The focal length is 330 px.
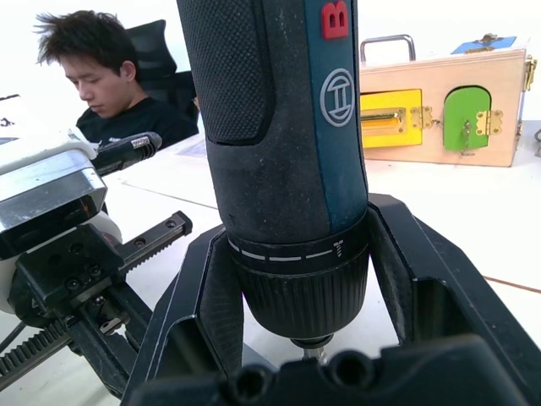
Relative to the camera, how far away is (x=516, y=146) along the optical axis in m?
0.376

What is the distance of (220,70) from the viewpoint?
0.063 metres

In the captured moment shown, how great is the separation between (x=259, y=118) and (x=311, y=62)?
1.4 centimetres

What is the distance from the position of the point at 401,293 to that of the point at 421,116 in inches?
14.50

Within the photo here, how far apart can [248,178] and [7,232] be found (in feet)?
0.291

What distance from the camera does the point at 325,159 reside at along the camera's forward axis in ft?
0.218

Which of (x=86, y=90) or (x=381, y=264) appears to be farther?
(x=86, y=90)

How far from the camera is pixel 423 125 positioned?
0.385 meters

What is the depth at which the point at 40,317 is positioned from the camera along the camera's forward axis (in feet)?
0.489

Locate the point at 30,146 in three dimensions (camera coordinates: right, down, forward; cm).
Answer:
(-7.5, -1.7, 10.2)

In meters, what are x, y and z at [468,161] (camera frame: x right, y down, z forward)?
(0.227, -0.048, 0.378)

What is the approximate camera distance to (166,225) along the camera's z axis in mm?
176

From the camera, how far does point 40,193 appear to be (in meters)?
0.101

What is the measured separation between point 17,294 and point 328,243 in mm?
138

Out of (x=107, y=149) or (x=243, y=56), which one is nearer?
(x=243, y=56)

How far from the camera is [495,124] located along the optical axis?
0.345 meters

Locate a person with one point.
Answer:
[94, 59]

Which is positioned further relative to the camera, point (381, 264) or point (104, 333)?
point (104, 333)
